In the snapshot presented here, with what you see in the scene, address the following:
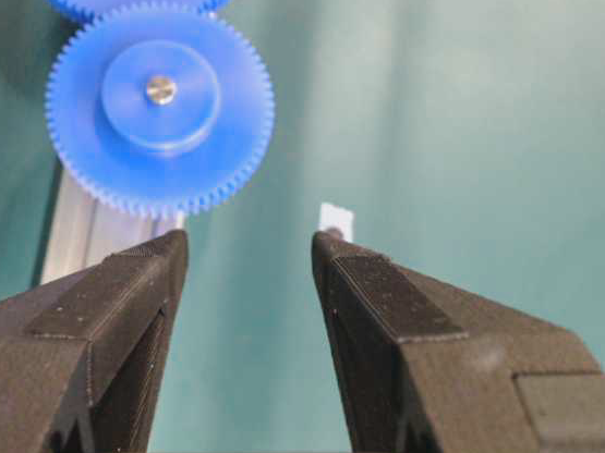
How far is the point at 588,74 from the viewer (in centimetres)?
44.1

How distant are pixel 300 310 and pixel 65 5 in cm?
18.3

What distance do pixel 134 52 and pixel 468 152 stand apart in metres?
0.20

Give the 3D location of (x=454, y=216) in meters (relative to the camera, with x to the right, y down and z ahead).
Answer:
(0.083, -0.006, 0.385)

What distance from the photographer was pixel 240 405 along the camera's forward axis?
0.32 m

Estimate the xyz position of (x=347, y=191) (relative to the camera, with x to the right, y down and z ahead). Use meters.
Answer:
(0.024, -0.019, 0.377)

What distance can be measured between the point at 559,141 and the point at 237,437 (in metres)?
0.26

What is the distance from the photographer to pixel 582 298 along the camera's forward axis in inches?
14.84

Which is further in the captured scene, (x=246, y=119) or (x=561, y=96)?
(x=561, y=96)

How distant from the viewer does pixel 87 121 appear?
11.00 inches

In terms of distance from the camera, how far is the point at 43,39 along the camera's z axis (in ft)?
1.23

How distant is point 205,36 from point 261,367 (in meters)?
0.15

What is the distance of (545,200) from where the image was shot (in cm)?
39.8

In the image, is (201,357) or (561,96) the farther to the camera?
(561,96)

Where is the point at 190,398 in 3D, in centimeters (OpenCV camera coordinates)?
(-5.2, 7.9, 32.0)

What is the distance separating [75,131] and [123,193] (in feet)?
0.11

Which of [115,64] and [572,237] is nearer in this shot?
[115,64]

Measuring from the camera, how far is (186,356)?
1.075 ft

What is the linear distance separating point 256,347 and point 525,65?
246 millimetres

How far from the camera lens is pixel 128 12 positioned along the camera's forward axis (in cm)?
29.7

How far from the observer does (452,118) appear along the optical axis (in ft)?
1.34
